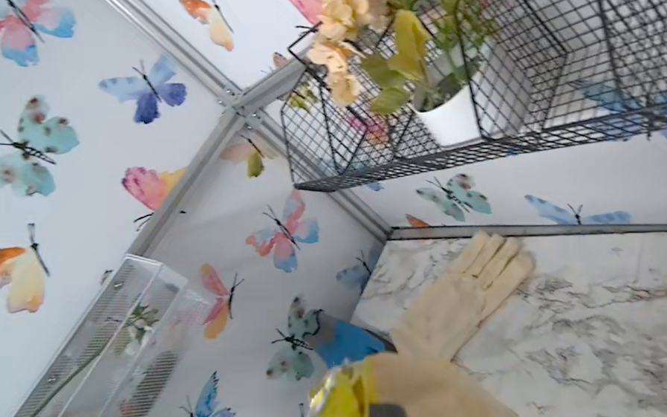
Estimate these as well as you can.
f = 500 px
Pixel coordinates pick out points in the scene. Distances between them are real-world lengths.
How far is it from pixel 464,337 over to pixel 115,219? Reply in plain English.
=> My estimate is 57.9 centimeters.
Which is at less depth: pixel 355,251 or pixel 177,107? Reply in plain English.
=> Pixel 177,107 is closer.
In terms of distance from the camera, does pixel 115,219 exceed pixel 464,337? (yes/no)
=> yes
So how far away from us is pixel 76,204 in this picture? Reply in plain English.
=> Roughly 81.2 centimeters.
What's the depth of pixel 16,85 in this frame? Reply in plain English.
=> Roughly 76.8 centimeters.
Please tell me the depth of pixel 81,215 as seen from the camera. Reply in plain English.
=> Somewhere near 81.5 centimeters.
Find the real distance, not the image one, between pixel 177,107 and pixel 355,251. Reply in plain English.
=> 45.1 centimeters
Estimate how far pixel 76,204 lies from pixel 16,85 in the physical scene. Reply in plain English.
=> roughly 19.1 centimeters
